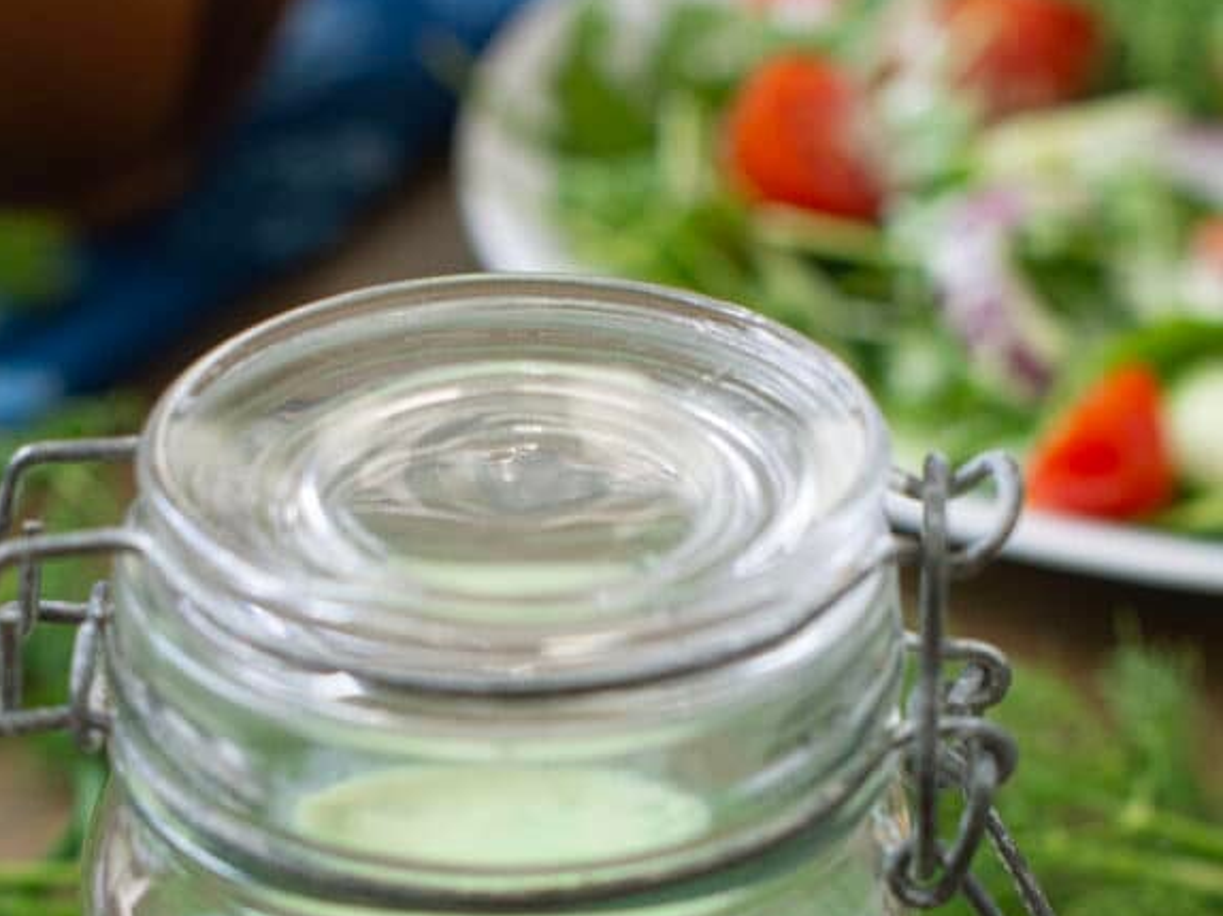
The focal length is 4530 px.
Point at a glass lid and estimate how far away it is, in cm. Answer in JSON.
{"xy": [518, 480], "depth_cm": 42.9}
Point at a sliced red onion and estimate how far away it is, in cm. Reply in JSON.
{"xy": [991, 290], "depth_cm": 75.8}
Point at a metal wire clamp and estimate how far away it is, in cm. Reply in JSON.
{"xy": [925, 725], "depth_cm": 41.1}
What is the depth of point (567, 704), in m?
0.394
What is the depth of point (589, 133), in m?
0.830
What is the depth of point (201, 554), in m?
0.404
